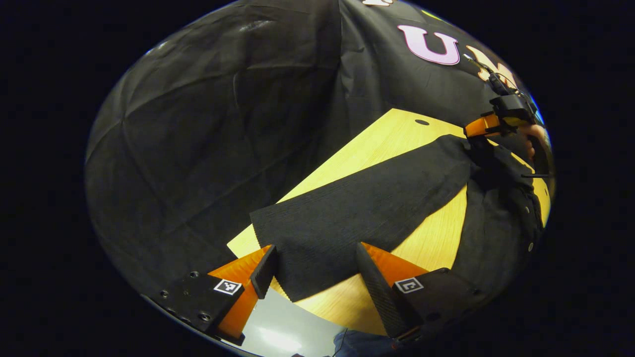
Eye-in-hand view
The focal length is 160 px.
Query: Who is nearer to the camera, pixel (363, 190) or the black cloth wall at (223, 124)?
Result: Between the black cloth wall at (223, 124) and pixel (363, 190), the nearer to the camera turns out to be pixel (363, 190).
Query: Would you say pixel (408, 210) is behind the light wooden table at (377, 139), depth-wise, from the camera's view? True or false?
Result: False
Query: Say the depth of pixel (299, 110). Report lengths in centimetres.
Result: In camera coordinates, pixel (299, 110) has a depth of 52.2 centimetres.
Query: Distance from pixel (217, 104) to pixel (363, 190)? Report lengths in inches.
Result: The actual distance between pixel (363, 190) and pixel (217, 104) is close to 14.3 inches.
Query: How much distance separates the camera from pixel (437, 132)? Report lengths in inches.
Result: Along the camera's viewing axis, pixel (437, 132) is 13.9 inches out.
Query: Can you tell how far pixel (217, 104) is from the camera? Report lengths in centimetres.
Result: In camera coordinates, pixel (217, 104) has a depth of 26.7 centimetres.
